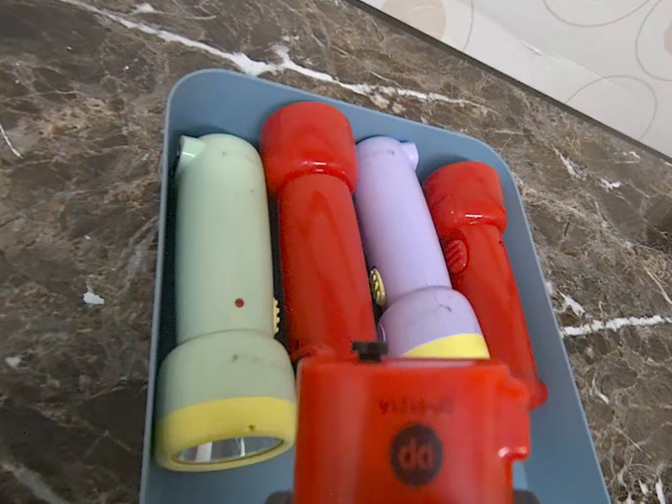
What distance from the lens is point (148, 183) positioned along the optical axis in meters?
0.24

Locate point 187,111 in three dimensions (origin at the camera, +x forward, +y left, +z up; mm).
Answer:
(224, 60, 55)

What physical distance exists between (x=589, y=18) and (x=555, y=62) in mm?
45

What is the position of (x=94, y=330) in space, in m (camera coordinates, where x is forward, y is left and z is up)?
(0.207, 0.088, -0.027)

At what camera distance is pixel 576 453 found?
22.9 centimetres

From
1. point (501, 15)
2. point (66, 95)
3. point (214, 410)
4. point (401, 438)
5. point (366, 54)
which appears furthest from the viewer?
point (501, 15)

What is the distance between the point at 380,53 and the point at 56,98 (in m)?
0.20

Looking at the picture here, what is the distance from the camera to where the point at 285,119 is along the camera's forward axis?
23.9 centimetres

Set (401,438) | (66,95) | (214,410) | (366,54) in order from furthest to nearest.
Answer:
(366,54)
(66,95)
(214,410)
(401,438)

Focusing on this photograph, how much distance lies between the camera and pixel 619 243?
37.6 centimetres

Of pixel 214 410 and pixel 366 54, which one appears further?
pixel 366 54

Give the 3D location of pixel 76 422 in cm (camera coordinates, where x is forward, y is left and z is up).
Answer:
(19.2, 8.7, -5.4)

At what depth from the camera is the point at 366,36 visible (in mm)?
357

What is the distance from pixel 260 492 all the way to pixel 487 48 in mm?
379

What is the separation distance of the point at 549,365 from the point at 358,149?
13.9cm

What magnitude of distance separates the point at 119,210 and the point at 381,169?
0.386 ft

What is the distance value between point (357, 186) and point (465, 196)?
57 mm

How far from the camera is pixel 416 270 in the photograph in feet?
0.76

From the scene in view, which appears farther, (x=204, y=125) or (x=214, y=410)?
(x=204, y=125)

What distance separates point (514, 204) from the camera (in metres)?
0.28

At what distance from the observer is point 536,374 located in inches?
9.57

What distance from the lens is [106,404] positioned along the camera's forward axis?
0.20m
